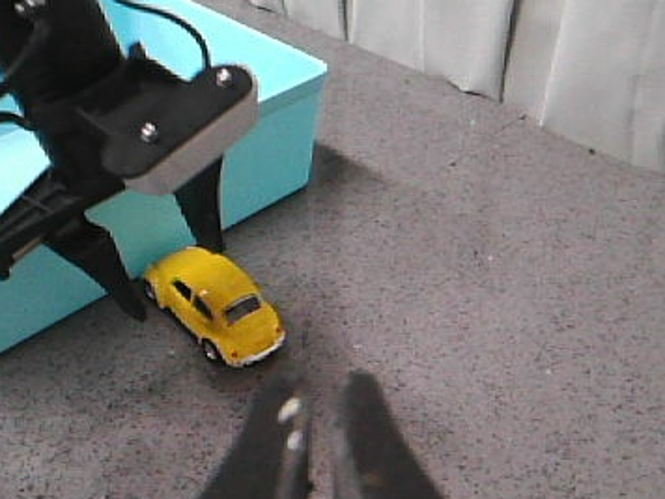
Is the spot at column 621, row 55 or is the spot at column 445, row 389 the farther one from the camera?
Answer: the spot at column 621, row 55
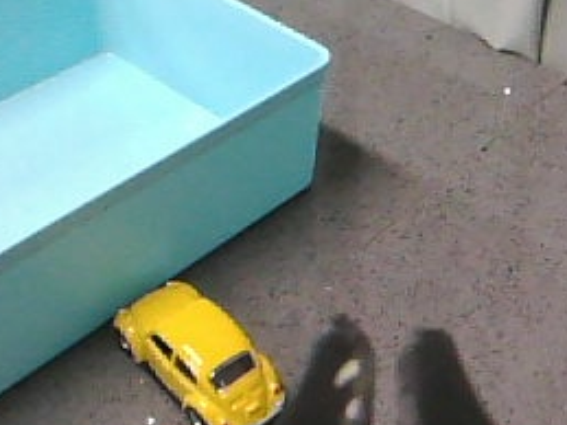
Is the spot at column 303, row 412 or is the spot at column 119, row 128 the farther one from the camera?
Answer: the spot at column 119, row 128
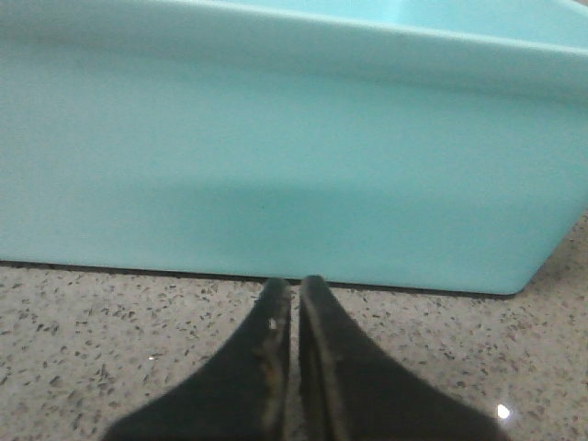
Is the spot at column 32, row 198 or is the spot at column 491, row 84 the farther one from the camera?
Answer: the spot at column 32, row 198
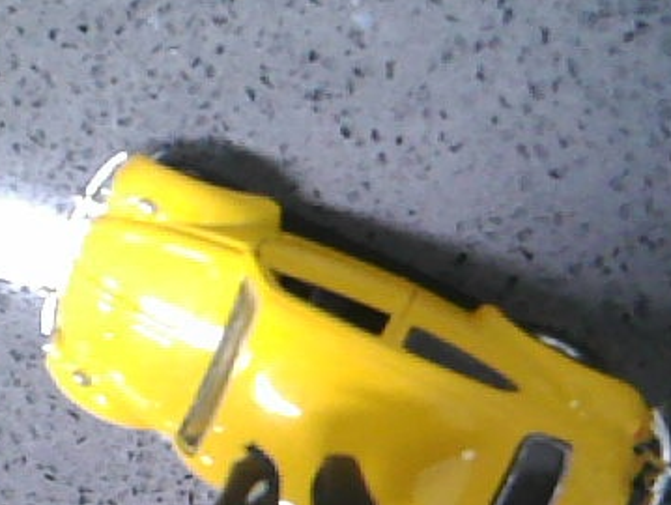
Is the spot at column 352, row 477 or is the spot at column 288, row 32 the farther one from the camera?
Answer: the spot at column 288, row 32
